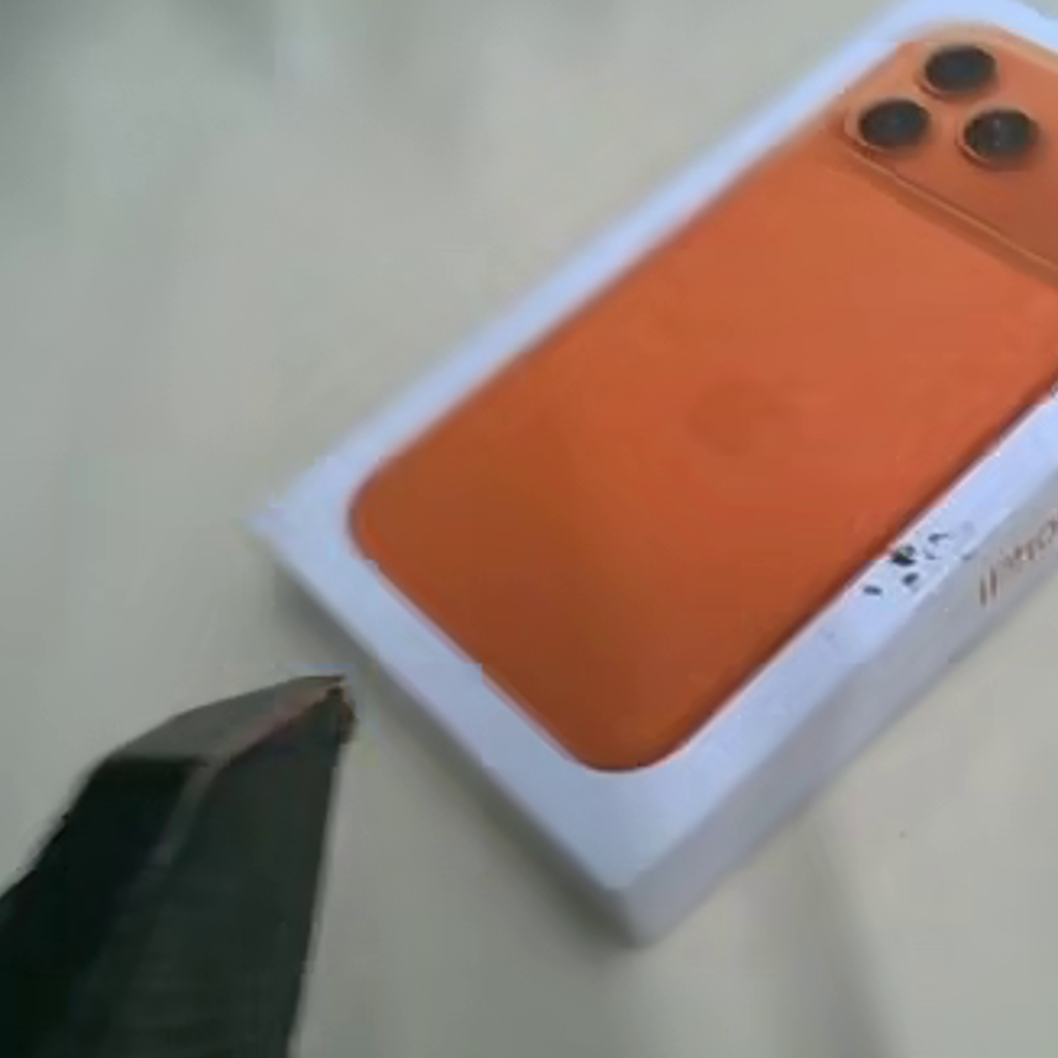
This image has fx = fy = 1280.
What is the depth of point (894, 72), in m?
0.237
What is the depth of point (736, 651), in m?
0.181
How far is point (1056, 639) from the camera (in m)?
0.210
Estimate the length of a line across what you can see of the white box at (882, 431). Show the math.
Actual size ≈ 9.6 cm
Edges: (662, 193), (1028, 589)
Size in the image = √((1028 - 662)² + (589 - 193)²) = 539 px
